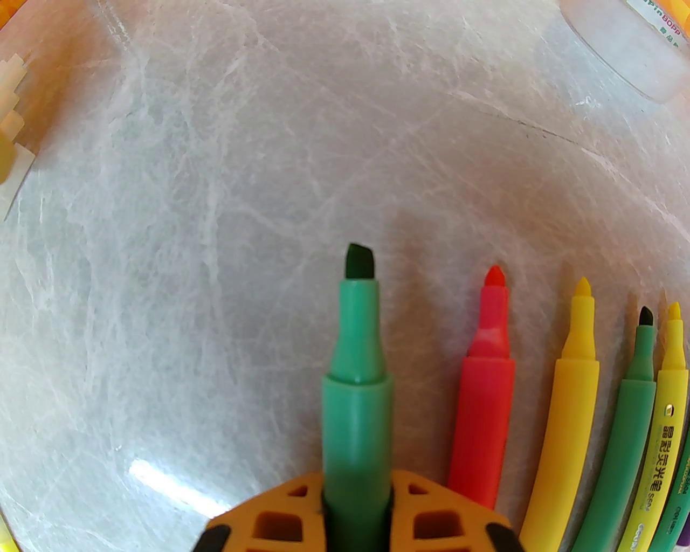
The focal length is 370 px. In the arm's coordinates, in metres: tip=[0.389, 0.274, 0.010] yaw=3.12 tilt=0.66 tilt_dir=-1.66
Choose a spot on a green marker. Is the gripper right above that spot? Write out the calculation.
Green marker: at (356, 378)
Going straight down, the gripper lands at: (355, 476)
Offset right in the image ≈ -0.002 m
Offset up in the image ≈ 0.029 m
Image right, in the arm's axes = (cos(yaw), sin(yaw)) = (cos(3.12), sin(3.12)) = (-1.000, 0.022)
Image up, in the arm's axes = (-sin(yaw), cos(yaw)) = (-0.022, -1.000)
Move = offset right × image right + offset up × image up = -0.002 × (-1.000, 0.022) + 0.029 × (-0.022, -1.000) = (0.001, -0.029) m
New position = tip + move = (0.389, 0.274) + (0.001, -0.029) = (0.390, 0.245) m
Length of the move = √(0.001² + (-0.029)²) = 0.029 m
Lined up (within 0.02 m)? 0.029 ≥ 0.02, so no
